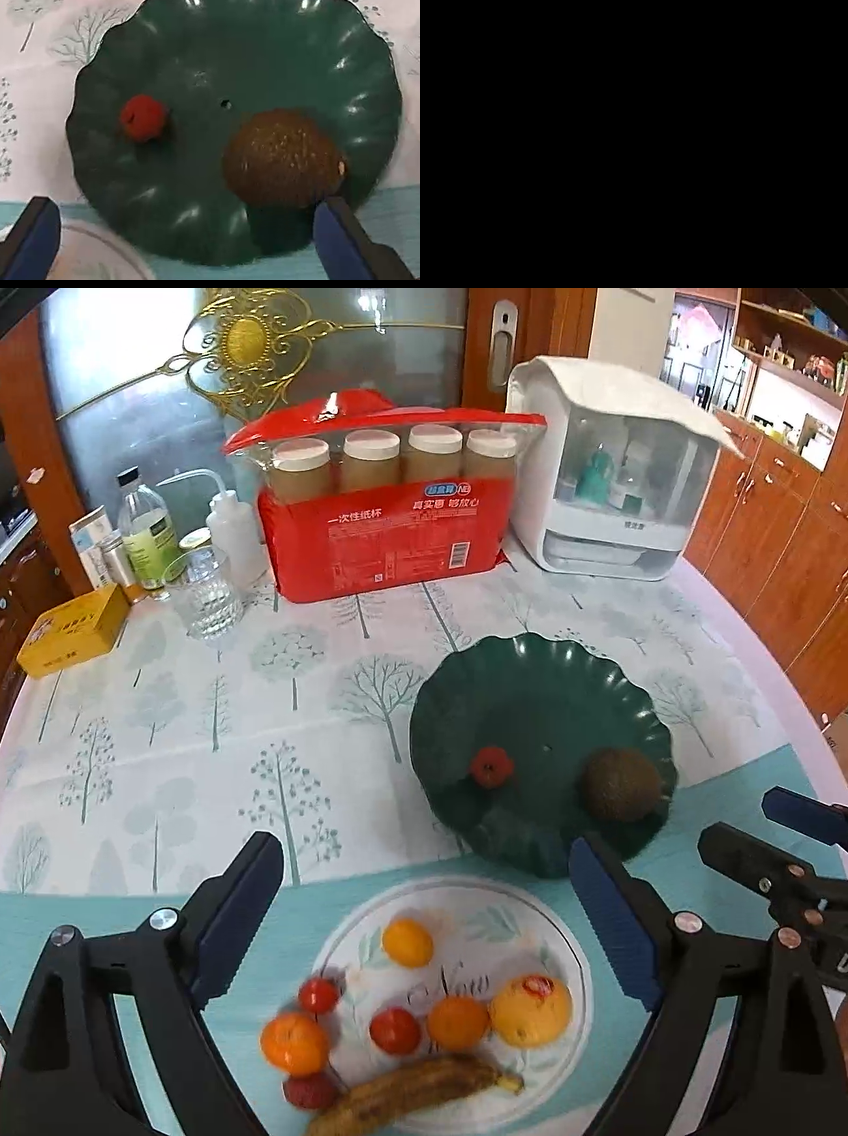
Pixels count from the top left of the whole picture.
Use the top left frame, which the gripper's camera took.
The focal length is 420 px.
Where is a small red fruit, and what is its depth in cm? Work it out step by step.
Position in the image: (143, 117)
Edge pixels: (122, 107), (164, 131)
Apparent size = √((164 - 122)² + (131 - 107)²) = 48 px
Actual size ≈ 3.4 cm
Depth = focal length × actual size / apparent size = 420 × 3.4 / 48 = 29.8 cm
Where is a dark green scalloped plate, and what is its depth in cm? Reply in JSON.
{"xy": [254, 9], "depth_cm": 34.2}
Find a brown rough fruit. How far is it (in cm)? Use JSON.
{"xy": [282, 158], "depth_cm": 22.1}
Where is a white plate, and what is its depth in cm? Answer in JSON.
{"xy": [130, 277], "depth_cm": 25.9}
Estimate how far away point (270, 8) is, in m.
0.34
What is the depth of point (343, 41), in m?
0.30
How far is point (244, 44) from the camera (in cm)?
33.4
